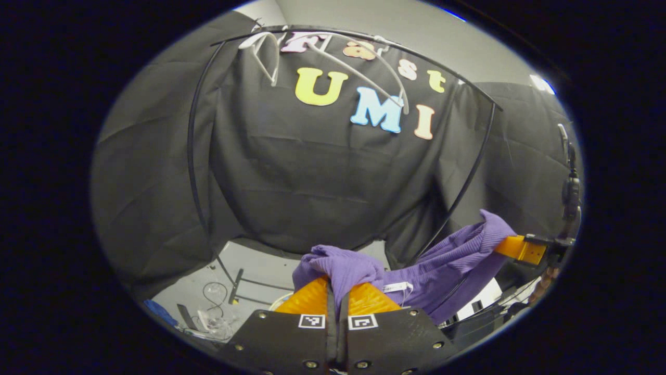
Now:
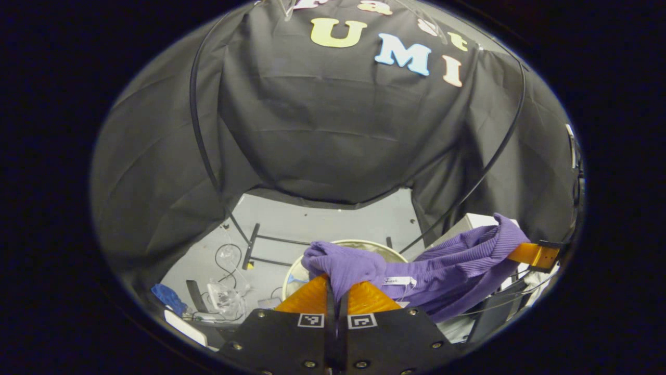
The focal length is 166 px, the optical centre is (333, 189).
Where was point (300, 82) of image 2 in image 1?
[283, 146]
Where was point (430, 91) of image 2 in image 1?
[400, 150]
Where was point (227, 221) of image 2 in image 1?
[214, 262]
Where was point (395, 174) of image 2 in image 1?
[369, 230]
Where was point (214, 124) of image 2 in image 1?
[207, 176]
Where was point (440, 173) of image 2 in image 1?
[412, 225]
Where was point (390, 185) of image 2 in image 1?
[364, 239]
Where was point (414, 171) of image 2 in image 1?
[387, 224]
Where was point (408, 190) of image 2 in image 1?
[382, 242]
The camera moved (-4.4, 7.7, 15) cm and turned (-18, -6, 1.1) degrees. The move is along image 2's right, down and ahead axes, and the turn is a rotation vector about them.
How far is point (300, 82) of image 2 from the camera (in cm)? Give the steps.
In image 1: (283, 146)
Lens distortion: too large to triangulate
Depth by eye: about 74.0 cm
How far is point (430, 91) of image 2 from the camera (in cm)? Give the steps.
In image 1: (400, 150)
Lens distortion: too large to triangulate
Depth by eye: about 78.6 cm
